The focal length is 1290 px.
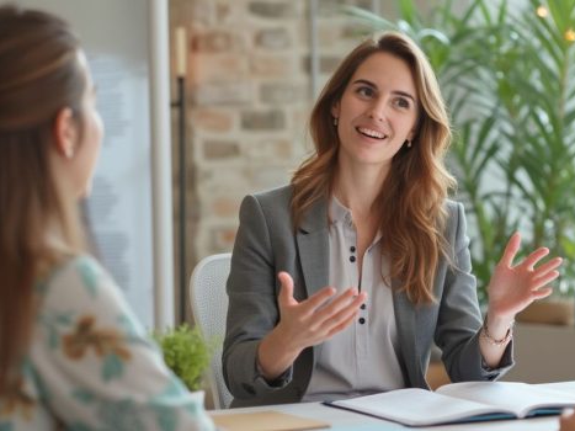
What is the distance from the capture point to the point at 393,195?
2755 millimetres

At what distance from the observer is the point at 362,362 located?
2.56 meters

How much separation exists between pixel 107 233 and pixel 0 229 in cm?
255

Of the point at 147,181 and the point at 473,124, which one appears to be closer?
the point at 147,181

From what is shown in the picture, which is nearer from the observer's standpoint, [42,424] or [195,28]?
[42,424]

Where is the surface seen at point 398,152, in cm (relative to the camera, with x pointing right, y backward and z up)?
(24, -284, 14)

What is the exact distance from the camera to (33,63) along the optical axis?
1314 millimetres

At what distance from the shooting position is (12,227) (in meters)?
1.28

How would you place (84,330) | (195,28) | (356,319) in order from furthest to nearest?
(195,28) > (356,319) > (84,330)

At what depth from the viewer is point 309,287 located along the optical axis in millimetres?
2612

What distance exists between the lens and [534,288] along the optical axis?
7.83ft

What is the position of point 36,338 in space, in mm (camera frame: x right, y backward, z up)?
(-244, -1267, -119)

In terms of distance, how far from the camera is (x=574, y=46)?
4.26m

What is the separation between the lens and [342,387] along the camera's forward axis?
253 cm

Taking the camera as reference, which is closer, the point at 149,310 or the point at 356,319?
the point at 356,319

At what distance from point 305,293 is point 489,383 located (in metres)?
0.46

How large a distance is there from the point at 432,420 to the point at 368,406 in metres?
0.17

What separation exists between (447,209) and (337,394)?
510 mm

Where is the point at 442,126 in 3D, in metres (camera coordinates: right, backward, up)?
(0.34, -2.80, 0.19)

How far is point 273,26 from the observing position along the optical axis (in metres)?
4.62

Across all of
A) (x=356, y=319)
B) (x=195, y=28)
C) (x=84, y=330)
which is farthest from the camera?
(x=195, y=28)

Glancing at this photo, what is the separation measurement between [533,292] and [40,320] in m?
1.32

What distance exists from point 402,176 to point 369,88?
8.1 inches
